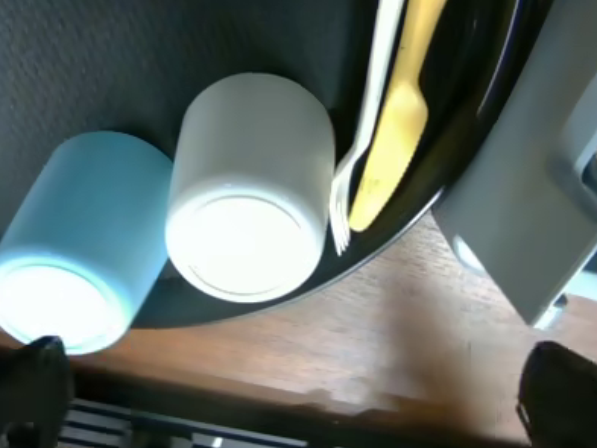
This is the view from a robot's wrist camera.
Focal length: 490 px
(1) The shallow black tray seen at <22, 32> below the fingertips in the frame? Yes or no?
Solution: No.
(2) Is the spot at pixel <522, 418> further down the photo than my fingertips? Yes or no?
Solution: Yes.
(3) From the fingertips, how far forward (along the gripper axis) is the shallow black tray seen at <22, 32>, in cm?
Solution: About 15.5 cm along the axis.
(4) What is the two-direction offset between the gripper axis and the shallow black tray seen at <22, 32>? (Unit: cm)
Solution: The gripper should go 12.4 cm to the left and 4.2 cm up.
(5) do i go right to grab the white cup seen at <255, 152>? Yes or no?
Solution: no
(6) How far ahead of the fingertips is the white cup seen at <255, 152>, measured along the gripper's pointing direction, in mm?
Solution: Close to 95 mm.
